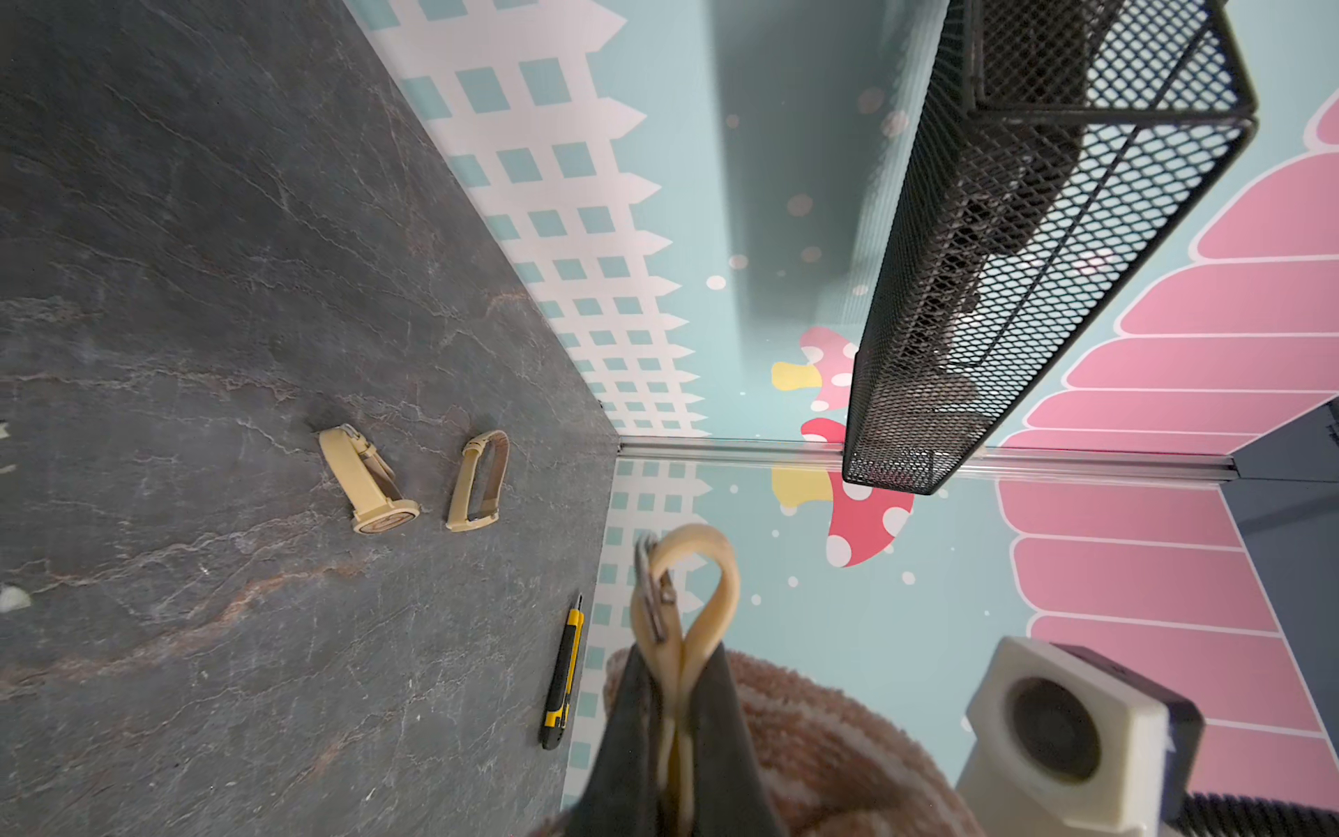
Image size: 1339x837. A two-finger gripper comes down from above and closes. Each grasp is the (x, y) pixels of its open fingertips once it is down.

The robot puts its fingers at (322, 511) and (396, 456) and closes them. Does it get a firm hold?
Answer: Yes

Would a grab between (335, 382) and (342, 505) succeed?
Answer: No

